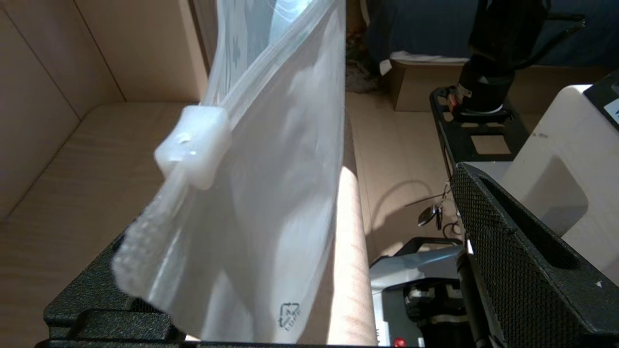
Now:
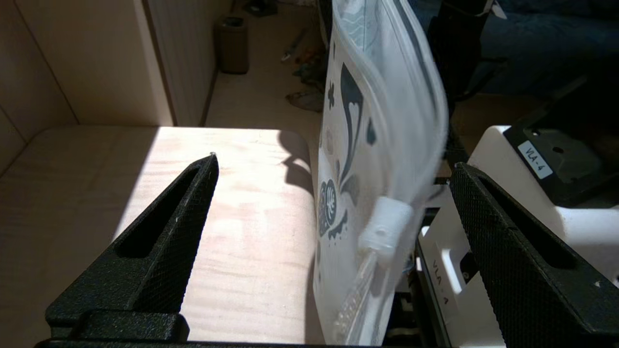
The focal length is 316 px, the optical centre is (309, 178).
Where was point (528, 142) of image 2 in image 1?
[617, 101]
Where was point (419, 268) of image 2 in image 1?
[470, 251]
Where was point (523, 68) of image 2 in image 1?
[594, 35]
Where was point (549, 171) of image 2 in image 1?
out of view
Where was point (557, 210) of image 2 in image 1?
out of view
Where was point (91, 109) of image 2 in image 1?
[136, 86]
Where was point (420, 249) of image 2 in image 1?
hidden
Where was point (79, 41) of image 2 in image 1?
[122, 15]
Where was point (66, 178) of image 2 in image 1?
[115, 152]
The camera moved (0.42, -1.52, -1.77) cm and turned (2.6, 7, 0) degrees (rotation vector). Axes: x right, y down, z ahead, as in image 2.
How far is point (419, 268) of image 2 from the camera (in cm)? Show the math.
In image 1: (470, 251)
Lens distortion: small
Corrected for the turn = (470, 251) rotated by (-2.6, -7, 0) degrees = (425, 262)
Parallax in x = 425 - 419 = 6 px, too small to triangulate
Depth by eye ~ 48.6 cm
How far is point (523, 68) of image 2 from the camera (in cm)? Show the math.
In image 1: (594, 35)
Lens distortion: small
Corrected for the turn = (594, 35) rotated by (-2.6, -7, 0) degrees = (526, 64)
Parallax in y = 64 - 68 = -4 px, too small to triangulate
Depth by eye ~ 153.3 cm
